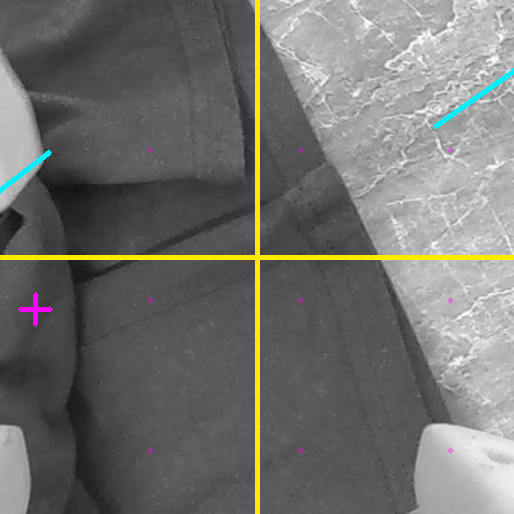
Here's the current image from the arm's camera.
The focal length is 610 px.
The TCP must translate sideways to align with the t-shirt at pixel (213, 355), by 0.2 centimetres left.
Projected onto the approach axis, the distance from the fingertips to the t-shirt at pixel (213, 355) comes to 10.0 centimetres.
